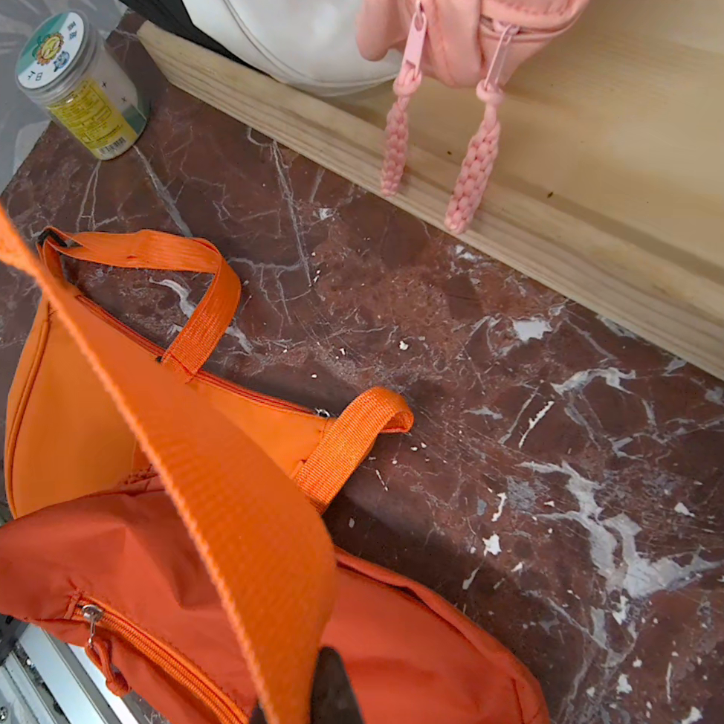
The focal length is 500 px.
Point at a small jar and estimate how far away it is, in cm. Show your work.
Location: (70, 73)
Opposite edges: (51, 114), (116, 61)
Size in the image = sqrt((116 - 51)**2 + (114 - 61)**2) = 84 px
Actual size ~ 7.2 cm
Distance = focal length * actual size / size in the image = 500 * 7.2 / 84 = 42.9 cm
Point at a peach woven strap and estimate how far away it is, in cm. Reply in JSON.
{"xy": [149, 250], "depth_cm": 43.6}
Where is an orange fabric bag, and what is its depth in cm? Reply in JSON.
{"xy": [209, 556], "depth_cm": 7.0}
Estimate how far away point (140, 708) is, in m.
0.338
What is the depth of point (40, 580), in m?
0.292
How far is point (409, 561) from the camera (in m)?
0.299
